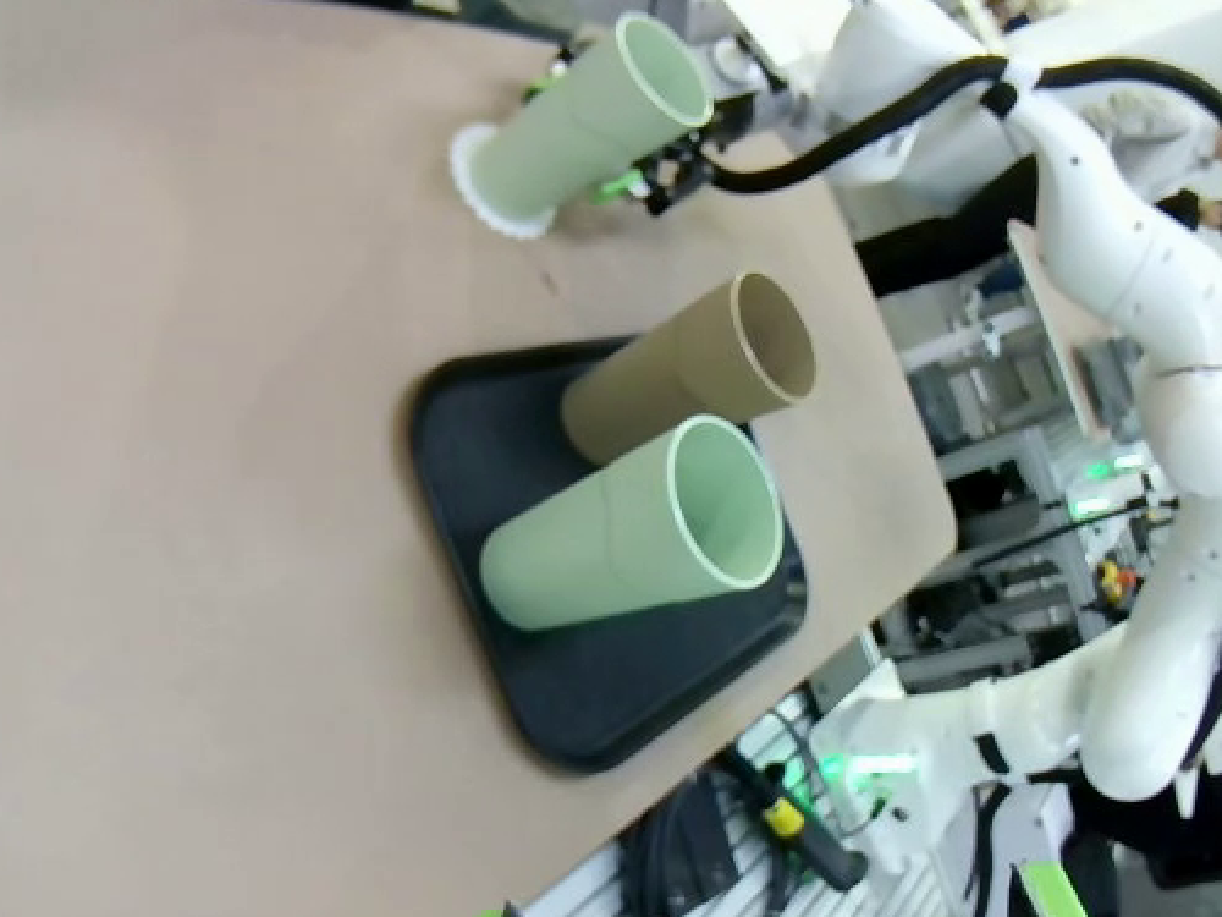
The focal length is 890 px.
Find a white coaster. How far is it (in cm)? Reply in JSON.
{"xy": [463, 147], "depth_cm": 56.4}
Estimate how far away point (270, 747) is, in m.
0.375
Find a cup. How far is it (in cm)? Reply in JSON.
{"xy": [734, 360], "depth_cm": 49.7}
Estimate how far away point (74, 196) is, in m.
0.333
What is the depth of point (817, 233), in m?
0.994
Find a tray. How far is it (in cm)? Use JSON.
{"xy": [592, 690], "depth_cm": 54.8}
